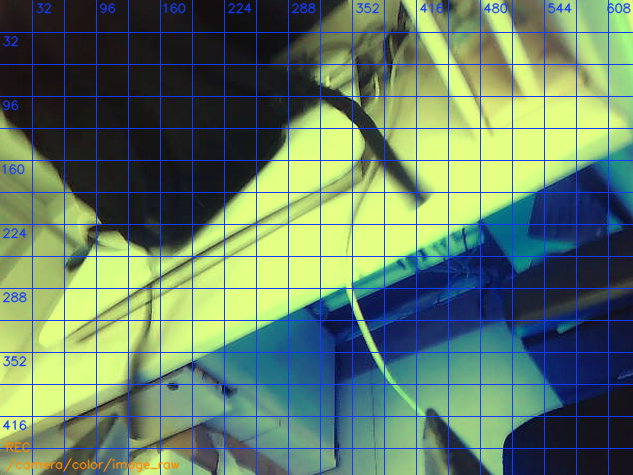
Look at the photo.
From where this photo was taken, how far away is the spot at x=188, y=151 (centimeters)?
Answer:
75.8 cm
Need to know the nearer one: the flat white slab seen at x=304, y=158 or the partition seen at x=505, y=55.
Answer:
The partition
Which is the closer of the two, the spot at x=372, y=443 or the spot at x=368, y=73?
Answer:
The spot at x=368, y=73
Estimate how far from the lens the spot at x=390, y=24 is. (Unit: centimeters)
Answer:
93.2 cm
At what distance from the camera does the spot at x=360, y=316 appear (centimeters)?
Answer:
58.8 cm
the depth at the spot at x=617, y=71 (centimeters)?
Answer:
43.0 cm
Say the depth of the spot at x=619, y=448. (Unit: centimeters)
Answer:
51.7 cm
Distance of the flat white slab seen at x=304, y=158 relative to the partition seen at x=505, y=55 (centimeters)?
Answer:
32.1 cm
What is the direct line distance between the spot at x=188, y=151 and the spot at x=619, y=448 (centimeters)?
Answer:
69.1 cm
